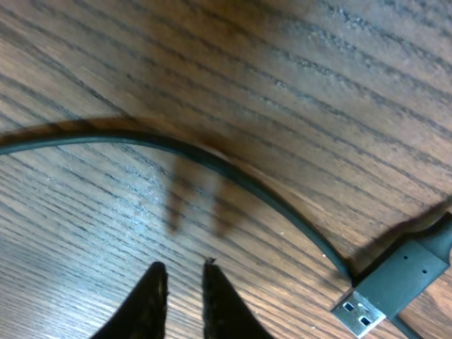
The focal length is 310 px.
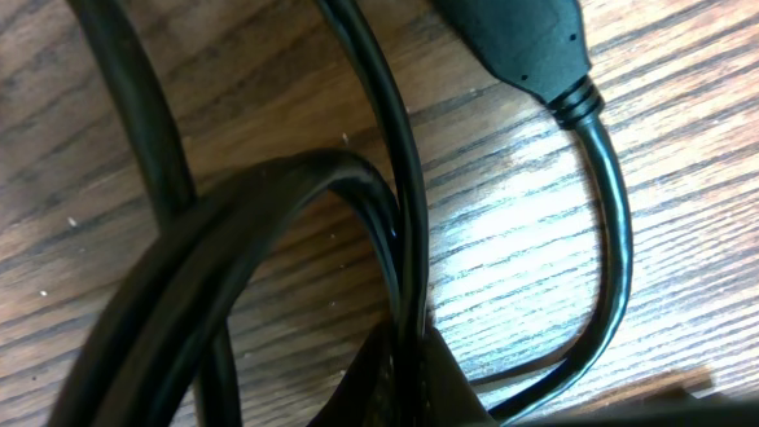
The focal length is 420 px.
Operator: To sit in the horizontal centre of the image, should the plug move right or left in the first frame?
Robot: Left.
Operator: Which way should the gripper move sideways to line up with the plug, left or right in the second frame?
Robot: Right.
